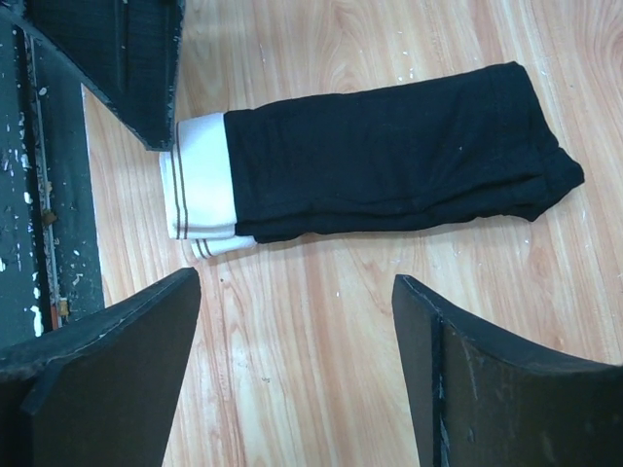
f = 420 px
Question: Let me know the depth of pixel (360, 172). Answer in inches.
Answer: Approx. 9.3 in

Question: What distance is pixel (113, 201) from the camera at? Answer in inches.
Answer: Approx. 10.0 in

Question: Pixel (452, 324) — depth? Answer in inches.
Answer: Approx. 3.7 in

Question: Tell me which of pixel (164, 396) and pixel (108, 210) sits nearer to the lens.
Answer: Pixel (164, 396)

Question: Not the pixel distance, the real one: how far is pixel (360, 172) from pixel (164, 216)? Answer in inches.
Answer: Approx. 4.8 in

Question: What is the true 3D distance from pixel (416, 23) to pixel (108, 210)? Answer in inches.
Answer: Approx. 9.0 in

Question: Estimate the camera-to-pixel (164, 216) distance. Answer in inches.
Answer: Approx. 10.0 in

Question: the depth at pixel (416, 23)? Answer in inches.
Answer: Approx. 10.7 in

